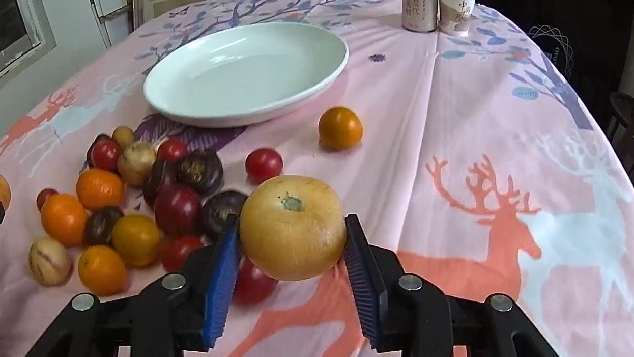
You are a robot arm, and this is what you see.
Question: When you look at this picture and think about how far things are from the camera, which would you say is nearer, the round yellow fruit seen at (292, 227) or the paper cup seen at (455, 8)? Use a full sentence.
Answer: Between the round yellow fruit seen at (292, 227) and the paper cup seen at (455, 8), the one closer to the camera is the round yellow fruit.

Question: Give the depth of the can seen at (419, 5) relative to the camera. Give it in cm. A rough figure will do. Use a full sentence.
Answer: The can seen at (419, 5) lies at roughly 46 cm from the camera.

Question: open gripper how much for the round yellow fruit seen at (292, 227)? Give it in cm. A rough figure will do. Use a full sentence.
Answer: The round yellow fruit seen at (292, 227) is approximately 4 cm in width.

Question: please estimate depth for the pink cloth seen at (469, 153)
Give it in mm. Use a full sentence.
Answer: In camera coordinates, the pink cloth seen at (469, 153) has a depth of 248 mm.

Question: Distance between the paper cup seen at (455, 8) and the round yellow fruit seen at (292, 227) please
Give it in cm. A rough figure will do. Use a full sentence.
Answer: The vector from the paper cup seen at (455, 8) to the round yellow fruit seen at (292, 227) has a length of 49 cm.

